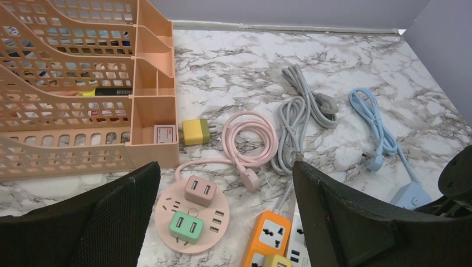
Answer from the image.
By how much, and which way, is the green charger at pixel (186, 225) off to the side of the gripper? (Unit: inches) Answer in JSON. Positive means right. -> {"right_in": -2.3}
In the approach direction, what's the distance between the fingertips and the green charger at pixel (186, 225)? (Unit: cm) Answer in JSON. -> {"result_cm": 2.5}
